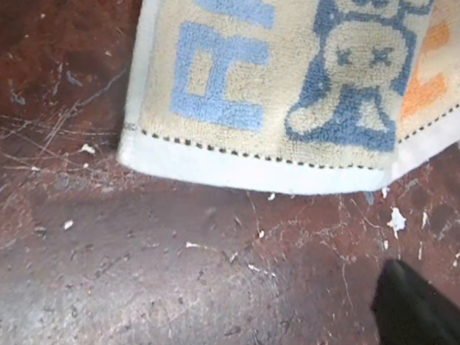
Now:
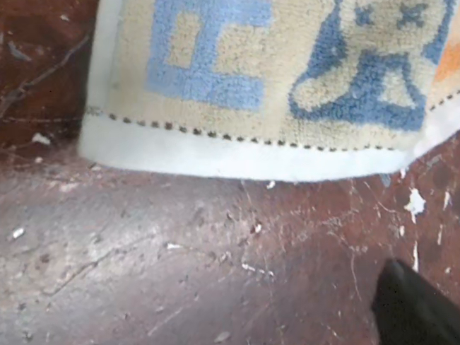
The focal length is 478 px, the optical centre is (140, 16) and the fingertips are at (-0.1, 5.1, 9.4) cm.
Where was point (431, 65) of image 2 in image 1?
[397, 96]
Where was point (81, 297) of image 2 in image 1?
[117, 284]
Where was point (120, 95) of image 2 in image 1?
[150, 116]
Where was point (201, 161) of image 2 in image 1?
[214, 172]
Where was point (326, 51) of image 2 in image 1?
[314, 86]
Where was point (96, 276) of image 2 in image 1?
[129, 266]
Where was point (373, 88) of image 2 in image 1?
[352, 115]
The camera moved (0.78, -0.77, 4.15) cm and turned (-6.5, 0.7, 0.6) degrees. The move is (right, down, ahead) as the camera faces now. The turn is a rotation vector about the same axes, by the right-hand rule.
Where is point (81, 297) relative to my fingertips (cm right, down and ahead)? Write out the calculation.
In image 1: (117, 284)
Lens distortion: small
With the camera's turn undone = (117, 284) rotated by (6.5, -0.7, -0.6) degrees = (115, 217)
Shift in y = 217 - 297 = -80 px
Pixels from centre = 217 - 16 = 201 px
Depth = (focal length · move down - pixels from centre · move ahead) / shift = (478 · (-0.77) - 201 · 4.15) / (-80) = (-368.06 - 834.15) / (-80) = -1202.21 / (-80) = 15.0 cm
Right of the camera ≈ -1.9 cm
Down from the camera ≈ 8.3 cm
From the fingertips = (right, down, depth) - fingertips = (-1.9, 8.3, 15.0) - (-0.1, 5.1, 9.4) = (-1.8, 3.2, 5.6) cm
Between the fingers? no
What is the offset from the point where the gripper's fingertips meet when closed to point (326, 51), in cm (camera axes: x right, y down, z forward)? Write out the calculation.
In image 1: (314, 86)
Lens distortion: small, but non-square pixels can throw off triangulation
Depth by eye ≈ 15.8 cm
Right of the camera = (x - centre x) · depth / focal length = (326 - 140) · 15.8 / 478 = 6.1 cm
Down from the camera = (y - centre y) · depth / focal length = (51 - 16) · 15.8 / 478 = 1.2 cm
From the fingertips = (right, down, depth) - fingertips = (6.1, 1.2, 15.8) - (-0.1, 5.1, 9.4) = (6.2, -3.9, 6.4) cm
Between the fingers? no
